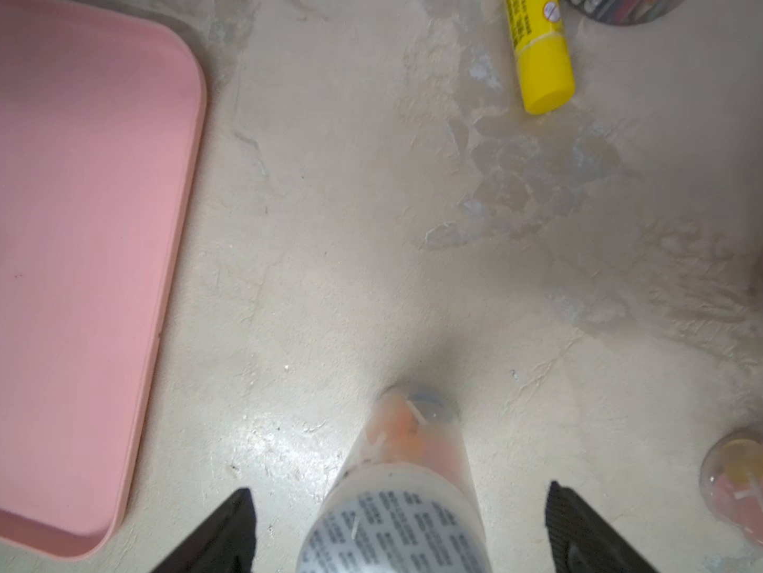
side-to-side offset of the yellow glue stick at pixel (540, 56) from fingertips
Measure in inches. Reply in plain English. The TCP must translate sideways to align with the yellow glue stick at pixel (540, 56), by 2.7 inches to the right.
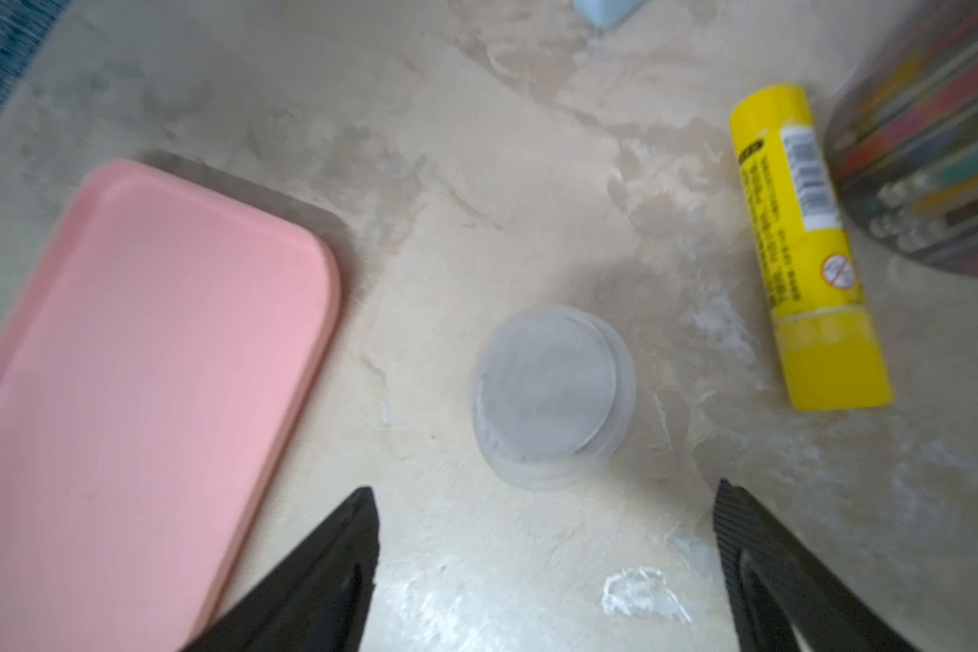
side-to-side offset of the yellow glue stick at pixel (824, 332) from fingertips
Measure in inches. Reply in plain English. The TCP must translate sideways to align with the yellow glue stick at pixel (824, 332), by 3.1 inches to the right.
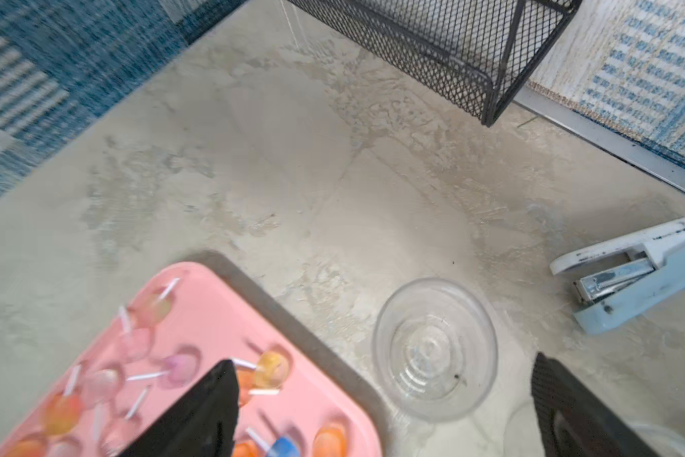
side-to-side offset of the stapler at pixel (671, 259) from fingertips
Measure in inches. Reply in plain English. The TCP must translate sideways to align with the stapler at pixel (671, 259), by 7.6 inches to the right.
